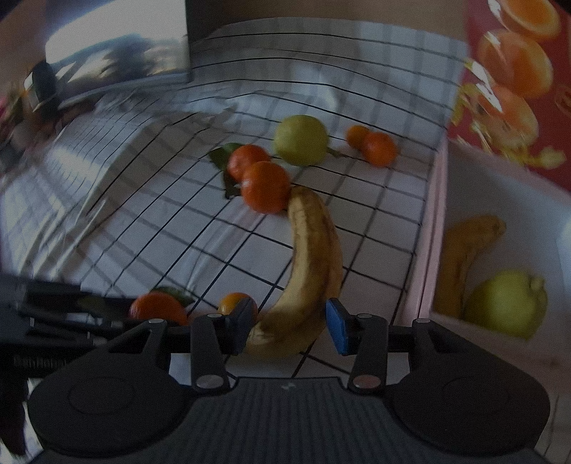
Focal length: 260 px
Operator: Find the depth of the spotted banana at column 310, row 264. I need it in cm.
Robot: 17.6 cm
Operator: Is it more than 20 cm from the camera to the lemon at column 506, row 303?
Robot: no
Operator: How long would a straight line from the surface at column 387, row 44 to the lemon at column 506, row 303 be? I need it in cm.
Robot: 35.3 cm
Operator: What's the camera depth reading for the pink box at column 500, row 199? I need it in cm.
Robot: 21.8 cm
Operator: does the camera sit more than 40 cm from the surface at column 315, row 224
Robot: no
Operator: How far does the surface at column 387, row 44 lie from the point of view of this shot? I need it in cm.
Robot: 28.1 cm
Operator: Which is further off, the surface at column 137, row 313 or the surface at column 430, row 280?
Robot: the surface at column 137, row 313
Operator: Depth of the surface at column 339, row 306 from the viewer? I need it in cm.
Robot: 11.4 cm
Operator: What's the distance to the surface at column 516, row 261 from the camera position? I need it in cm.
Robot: 19.4 cm
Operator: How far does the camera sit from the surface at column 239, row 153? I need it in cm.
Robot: 26.3 cm
